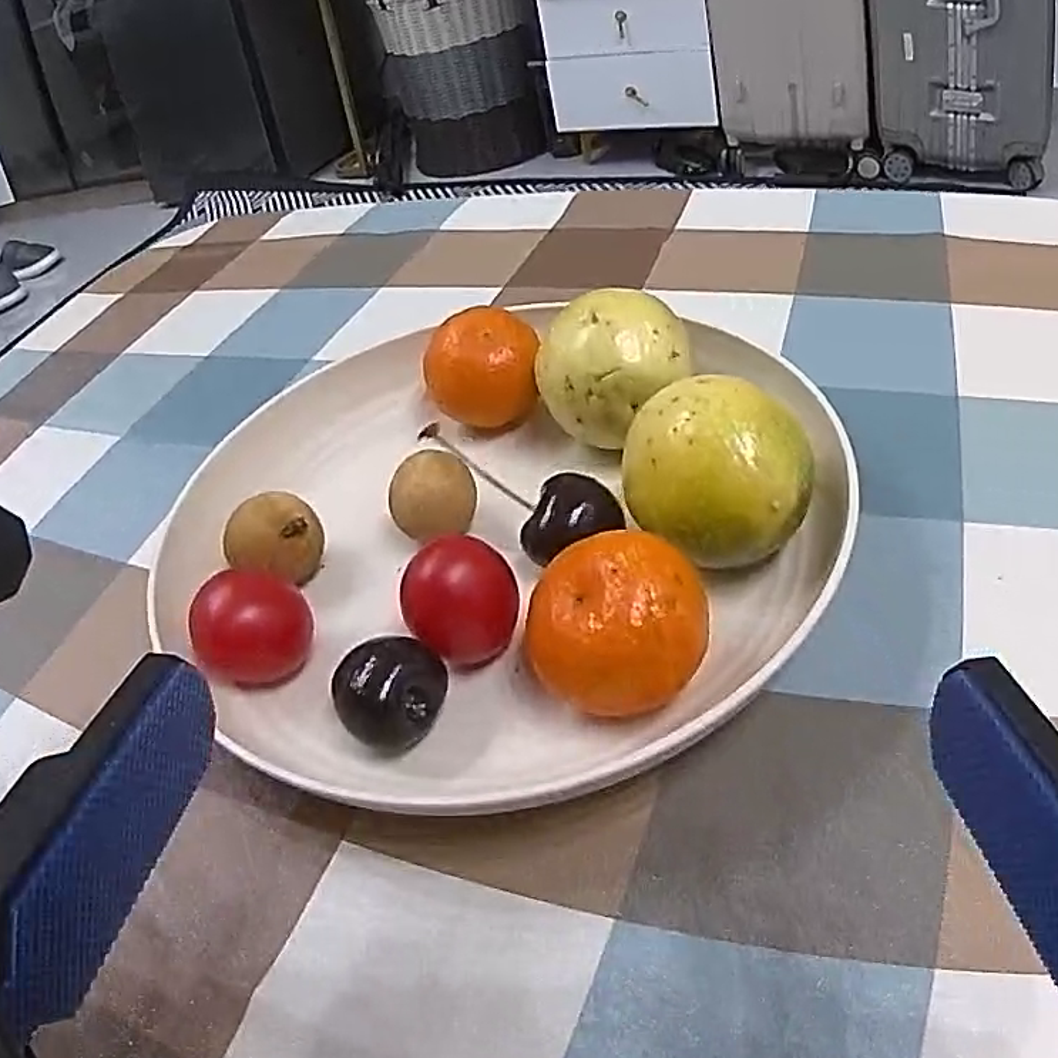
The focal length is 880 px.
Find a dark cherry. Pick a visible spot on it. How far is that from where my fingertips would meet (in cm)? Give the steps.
Where the fingertips would meet: at (580, 665), depth ≈ 12.9 cm
Dark cherry: at (392, 682), depth ≈ 20.7 cm
Forward = object depth − fingertip depth = 20.7 − 12.9 = 7.8 cm
Right of the fingertips ≈ -4.6 cm
Down from the fingertips ≈ 2.7 cm
Total distance = √(forward² + right² + down²) = √(7.8² + (-4.6)² + 2.7²) = 9.4 cm
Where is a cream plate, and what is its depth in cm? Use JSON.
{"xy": [503, 746], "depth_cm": 21.2}
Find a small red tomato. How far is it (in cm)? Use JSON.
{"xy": [249, 618], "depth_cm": 22.5}
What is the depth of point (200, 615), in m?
0.224
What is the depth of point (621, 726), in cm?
21.0
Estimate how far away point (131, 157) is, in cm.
264.5
